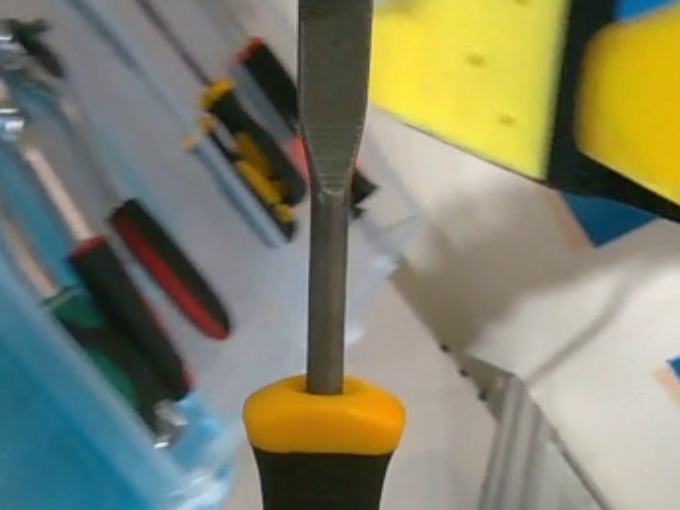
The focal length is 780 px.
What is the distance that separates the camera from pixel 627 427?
2.370 feet

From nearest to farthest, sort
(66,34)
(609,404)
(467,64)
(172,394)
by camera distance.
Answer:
(467,64), (172,394), (66,34), (609,404)

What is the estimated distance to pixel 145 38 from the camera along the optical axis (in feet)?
1.046

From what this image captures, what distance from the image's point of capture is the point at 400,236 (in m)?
0.388

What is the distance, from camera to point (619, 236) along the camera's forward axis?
64.2cm

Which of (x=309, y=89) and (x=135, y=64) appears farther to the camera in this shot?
(x=135, y=64)

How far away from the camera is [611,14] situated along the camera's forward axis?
19.5cm

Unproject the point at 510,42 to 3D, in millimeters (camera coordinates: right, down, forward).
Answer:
(40, -50, 190)

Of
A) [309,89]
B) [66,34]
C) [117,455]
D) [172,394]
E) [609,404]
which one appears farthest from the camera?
[609,404]

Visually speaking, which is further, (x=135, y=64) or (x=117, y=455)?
(x=135, y=64)

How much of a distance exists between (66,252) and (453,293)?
48.0 cm

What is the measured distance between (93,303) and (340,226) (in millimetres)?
204

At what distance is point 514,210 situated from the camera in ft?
2.158

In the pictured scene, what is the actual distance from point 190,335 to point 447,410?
0.343 m

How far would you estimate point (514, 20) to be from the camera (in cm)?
18.8

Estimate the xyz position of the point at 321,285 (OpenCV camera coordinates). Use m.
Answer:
(-0.002, 0.003, 0.083)

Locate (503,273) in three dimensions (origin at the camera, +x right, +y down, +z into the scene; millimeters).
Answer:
(142, 17, 687)

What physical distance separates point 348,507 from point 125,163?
25.1 centimetres

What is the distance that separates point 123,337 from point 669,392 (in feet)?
1.869

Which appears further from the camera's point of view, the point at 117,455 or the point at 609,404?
the point at 609,404

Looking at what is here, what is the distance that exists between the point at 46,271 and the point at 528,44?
17.0 cm

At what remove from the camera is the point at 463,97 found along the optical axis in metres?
0.190

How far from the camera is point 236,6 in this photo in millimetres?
379
